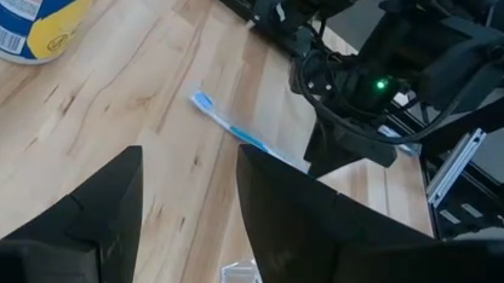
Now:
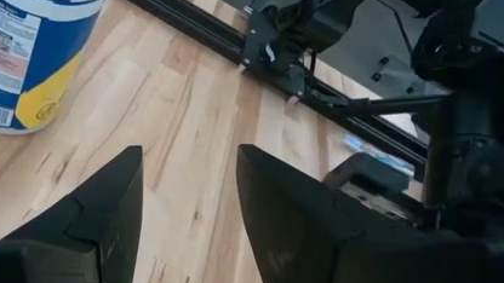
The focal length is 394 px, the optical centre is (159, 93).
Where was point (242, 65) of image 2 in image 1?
[252, 22]
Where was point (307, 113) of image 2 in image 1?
hidden
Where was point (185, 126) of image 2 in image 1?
[191, 75]
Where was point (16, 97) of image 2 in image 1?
[30, 23]
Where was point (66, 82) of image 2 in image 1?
[81, 14]
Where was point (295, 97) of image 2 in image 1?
[299, 59]
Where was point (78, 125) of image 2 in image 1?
[86, 61]
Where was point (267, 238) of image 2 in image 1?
on the gripper
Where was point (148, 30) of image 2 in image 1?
out of view
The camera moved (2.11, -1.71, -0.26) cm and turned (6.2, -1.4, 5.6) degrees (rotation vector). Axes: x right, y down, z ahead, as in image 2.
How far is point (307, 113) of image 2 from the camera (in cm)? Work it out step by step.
Match in image 1: hidden, so can't triangulate
Estimated depth: about 68.1 cm
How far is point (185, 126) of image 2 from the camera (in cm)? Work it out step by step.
Match in image 1: (191, 75)
Lens distortion: small
Without the rotation = (191, 75) rotated by (-6.2, 1.4, -5.6) degrees = (201, 114)
Parallax in x = 201 - 185 = 16 px
Pixels from centre = 201 - 159 = 42 px
Depth = (focal length * move right - pixels from centre * move ahead) / parallax = (394 * 2.11 - 42 * (-0.26)) / 16 = (831.34 - (-10.92)) / 16 = 842.26 / 16 = 52.6 cm
